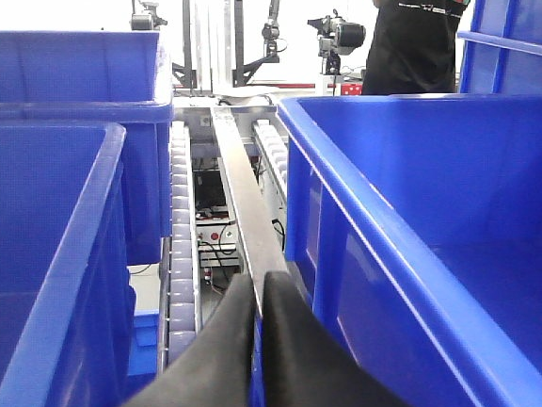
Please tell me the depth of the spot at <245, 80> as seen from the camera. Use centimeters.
208.3 cm
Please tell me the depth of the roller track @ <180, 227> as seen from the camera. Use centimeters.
57.4 cm
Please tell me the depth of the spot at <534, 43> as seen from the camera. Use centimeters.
74.7 cm
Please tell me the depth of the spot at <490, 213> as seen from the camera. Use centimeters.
52.0 cm
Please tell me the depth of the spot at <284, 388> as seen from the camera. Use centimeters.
7.8 cm
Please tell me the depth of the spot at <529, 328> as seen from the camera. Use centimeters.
41.0 cm
